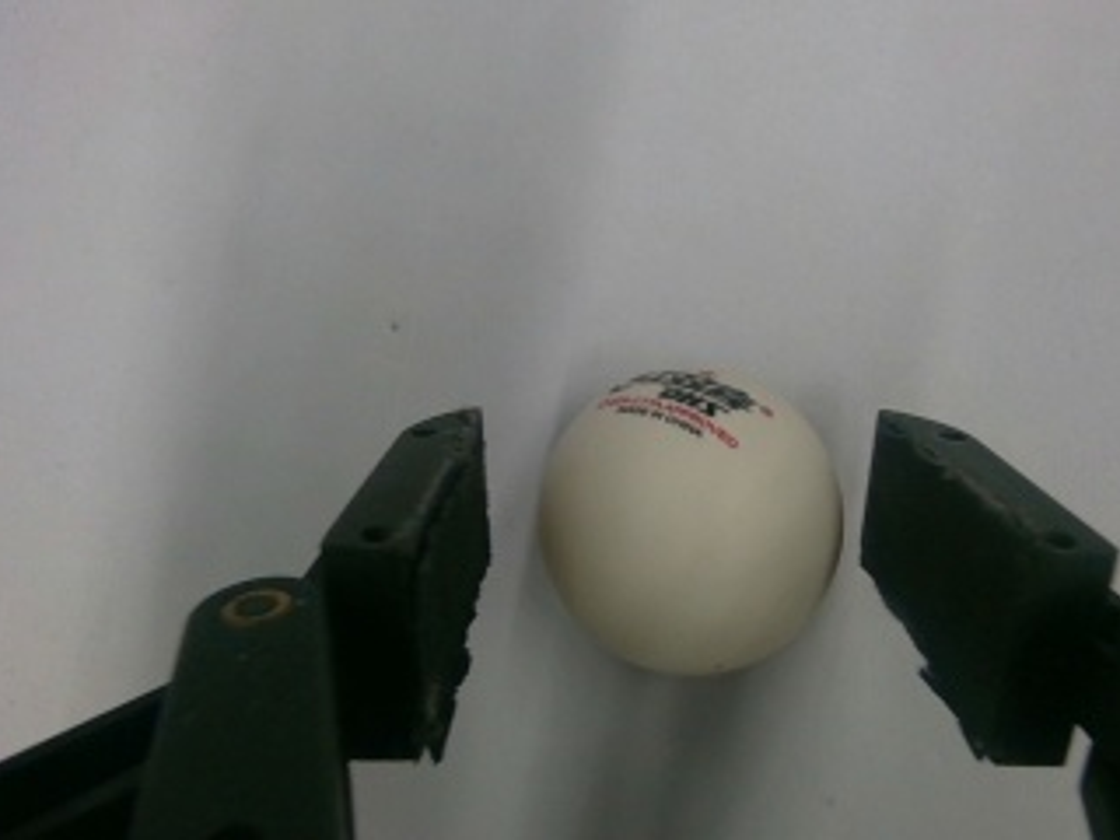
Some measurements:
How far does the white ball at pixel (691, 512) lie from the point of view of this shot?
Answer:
Approx. 0.087 m.
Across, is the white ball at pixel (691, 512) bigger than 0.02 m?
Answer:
Yes.
